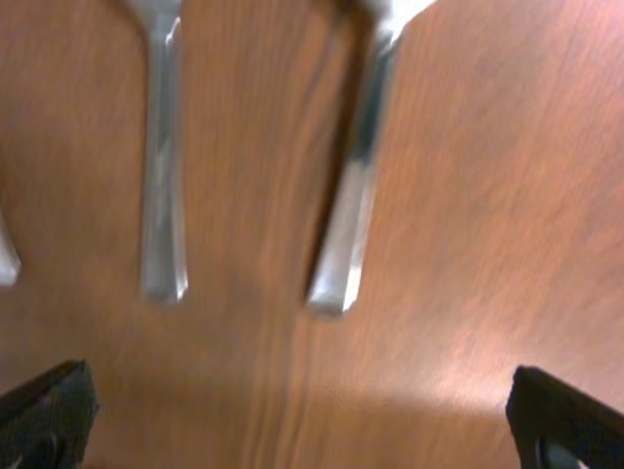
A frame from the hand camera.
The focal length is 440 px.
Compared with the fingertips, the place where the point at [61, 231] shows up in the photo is higher.
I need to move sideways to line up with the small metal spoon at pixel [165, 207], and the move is 6 centimeters to the left.
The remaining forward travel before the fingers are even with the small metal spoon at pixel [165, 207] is 10 centimeters.
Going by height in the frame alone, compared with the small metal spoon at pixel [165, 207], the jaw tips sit lower.
